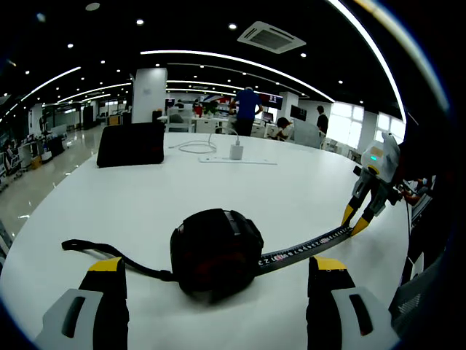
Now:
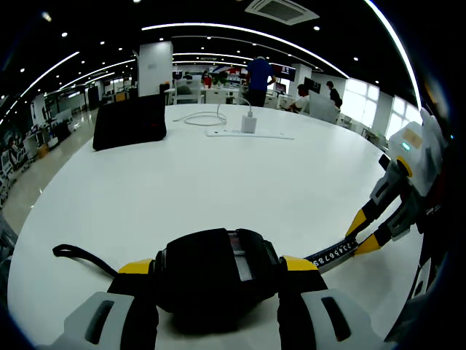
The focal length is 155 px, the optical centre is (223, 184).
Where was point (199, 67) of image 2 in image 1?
[191, 95]
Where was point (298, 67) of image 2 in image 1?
[285, 95]
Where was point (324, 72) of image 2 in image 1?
[310, 98]
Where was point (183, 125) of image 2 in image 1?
[177, 151]
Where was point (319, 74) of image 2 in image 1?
[305, 100]
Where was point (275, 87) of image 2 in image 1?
[263, 116]
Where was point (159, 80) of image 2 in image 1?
[153, 106]
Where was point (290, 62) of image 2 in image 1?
[277, 90]
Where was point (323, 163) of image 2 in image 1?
[304, 183]
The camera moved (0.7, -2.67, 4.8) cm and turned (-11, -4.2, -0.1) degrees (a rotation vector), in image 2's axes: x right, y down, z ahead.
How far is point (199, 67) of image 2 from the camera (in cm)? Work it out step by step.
In image 1: (191, 95)
Lens distortion: too large to triangulate
Estimated depth ~ 486.8 cm
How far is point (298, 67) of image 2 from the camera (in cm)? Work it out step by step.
In image 1: (285, 95)
Lens distortion: too large to triangulate
Estimated depth ~ 441.2 cm
